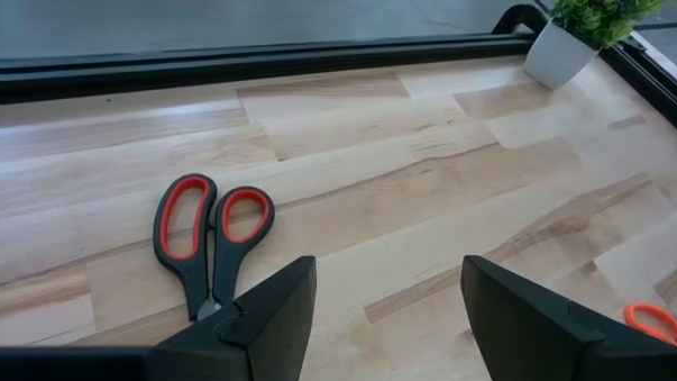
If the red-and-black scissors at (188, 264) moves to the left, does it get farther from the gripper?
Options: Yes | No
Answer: Yes
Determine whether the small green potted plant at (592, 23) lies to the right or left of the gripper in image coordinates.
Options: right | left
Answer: right
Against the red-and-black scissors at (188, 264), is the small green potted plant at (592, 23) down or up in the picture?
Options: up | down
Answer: up
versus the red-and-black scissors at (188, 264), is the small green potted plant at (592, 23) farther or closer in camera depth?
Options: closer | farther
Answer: farther
